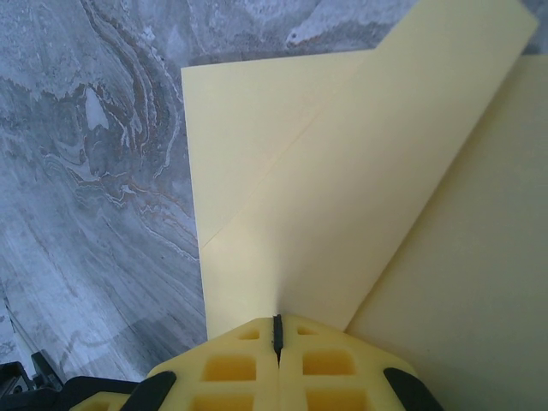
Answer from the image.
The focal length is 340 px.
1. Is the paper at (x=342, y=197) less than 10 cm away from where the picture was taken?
Yes
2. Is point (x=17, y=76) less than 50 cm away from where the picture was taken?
Yes
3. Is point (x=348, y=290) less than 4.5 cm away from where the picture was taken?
No
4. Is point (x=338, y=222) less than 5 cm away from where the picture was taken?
No
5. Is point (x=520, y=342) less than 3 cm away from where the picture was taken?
No
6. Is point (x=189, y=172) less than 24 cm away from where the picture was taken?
Yes
